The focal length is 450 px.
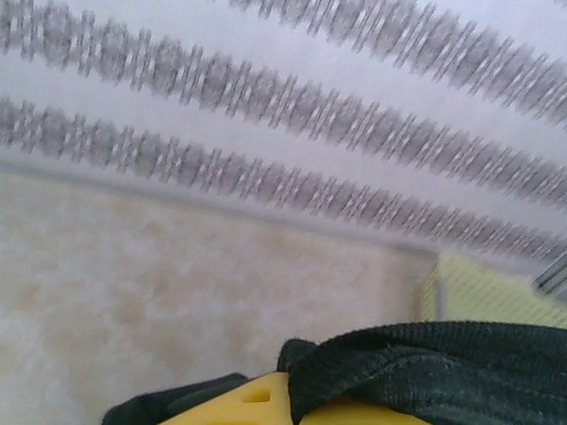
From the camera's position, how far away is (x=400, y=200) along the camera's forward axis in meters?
0.734

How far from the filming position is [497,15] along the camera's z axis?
0.540 metres

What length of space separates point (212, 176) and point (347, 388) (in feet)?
1.990

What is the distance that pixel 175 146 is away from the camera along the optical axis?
623 mm

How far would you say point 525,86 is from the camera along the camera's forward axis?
0.609 metres

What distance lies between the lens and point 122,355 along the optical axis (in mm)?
488

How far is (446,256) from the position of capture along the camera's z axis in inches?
27.56

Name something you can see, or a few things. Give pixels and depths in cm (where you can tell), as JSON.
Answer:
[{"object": "basket", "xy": [484, 295], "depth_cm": 72.7}, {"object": "t-shirt", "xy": [484, 380]}]

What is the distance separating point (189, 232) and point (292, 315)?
7.44 inches

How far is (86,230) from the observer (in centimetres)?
59.0

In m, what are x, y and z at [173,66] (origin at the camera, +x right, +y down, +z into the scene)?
(-0.131, -0.173, 0.547)

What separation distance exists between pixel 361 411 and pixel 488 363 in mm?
25

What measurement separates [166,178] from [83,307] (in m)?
0.222

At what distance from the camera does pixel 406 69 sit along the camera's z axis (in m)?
0.578

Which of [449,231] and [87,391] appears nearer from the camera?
[87,391]

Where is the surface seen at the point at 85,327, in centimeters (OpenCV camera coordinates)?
(-21.8, 12.8, 49.6)

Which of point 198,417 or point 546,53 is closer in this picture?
point 198,417

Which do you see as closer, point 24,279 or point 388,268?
point 24,279
